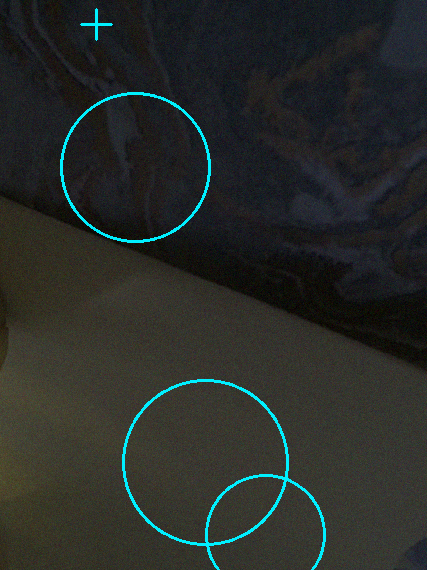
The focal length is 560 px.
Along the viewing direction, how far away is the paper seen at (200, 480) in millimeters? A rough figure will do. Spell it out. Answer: One hundred three millimetres.
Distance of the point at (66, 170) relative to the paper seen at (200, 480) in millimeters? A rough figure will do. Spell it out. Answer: Sixty-four millimetres.
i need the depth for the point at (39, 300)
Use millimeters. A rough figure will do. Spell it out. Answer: Eighty-two millimetres.
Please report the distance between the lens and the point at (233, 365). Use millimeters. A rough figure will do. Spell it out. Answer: Seventy-nine millimetres.
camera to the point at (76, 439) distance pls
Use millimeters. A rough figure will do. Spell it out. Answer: One hundred four millimetres.
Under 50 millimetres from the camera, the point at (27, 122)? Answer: Nope.
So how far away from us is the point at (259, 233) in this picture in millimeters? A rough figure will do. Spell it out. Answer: Sixty-five millimetres.
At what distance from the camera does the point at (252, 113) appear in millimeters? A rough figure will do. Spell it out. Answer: Fifty-four millimetres.
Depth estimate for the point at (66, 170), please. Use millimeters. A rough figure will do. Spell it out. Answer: Sixty-six millimetres.
